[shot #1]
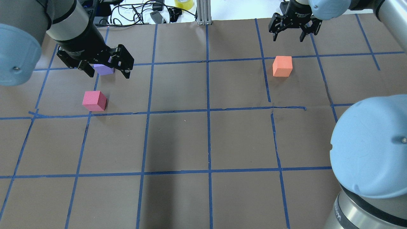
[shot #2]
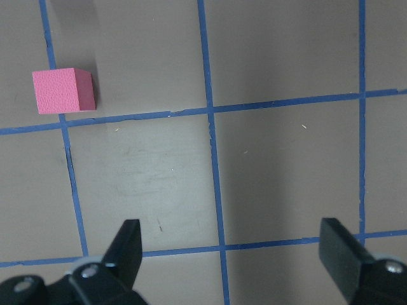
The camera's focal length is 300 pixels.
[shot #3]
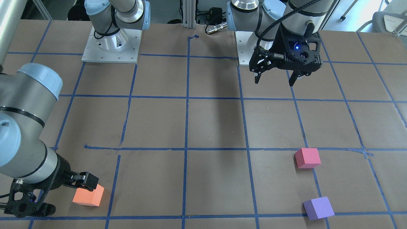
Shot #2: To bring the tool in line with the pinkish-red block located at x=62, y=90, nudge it left.
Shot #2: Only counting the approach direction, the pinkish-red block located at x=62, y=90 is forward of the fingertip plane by 26.8 cm.
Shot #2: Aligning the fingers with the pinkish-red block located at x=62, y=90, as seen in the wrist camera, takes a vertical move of 6.9 cm up.
